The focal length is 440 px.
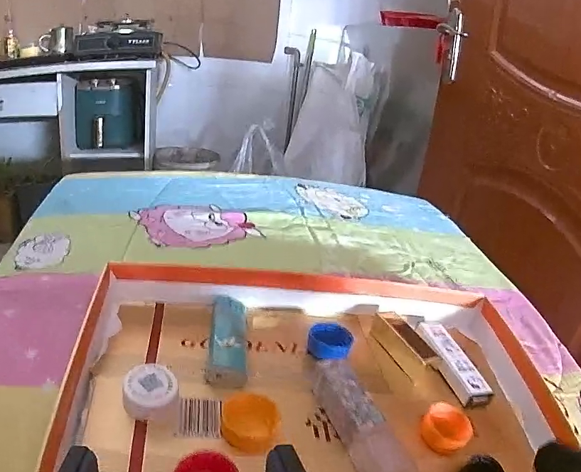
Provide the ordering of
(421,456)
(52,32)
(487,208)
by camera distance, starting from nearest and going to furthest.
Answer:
(421,456) < (487,208) < (52,32)

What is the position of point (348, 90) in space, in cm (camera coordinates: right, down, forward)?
(20.4, -47.9, 137.6)

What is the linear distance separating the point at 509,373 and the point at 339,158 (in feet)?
3.970

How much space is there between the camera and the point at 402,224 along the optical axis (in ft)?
1.778

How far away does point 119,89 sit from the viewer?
151.7cm

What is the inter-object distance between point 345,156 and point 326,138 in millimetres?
86

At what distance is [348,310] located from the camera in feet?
1.060

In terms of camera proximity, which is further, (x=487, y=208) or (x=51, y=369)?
(x=487, y=208)

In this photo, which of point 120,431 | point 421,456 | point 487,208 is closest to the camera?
point 120,431

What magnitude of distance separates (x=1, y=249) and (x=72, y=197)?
4.554 feet

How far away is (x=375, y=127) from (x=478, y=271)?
1.270 metres

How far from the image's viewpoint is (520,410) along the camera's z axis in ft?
0.866

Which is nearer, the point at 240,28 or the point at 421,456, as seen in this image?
the point at 421,456

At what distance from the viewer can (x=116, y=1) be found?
168.6 centimetres

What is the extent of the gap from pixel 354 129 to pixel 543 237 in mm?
823

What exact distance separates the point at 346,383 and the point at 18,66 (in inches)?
63.01

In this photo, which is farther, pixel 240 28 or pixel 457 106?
pixel 240 28

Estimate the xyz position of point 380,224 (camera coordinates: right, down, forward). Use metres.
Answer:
(0.110, -0.017, 0.526)

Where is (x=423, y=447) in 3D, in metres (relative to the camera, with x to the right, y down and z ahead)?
(0.081, 0.112, 0.220)

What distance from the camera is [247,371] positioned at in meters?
0.247

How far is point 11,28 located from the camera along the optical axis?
1.588 m

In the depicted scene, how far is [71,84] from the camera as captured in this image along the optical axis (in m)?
1.420

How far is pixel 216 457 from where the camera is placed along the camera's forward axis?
0.569ft
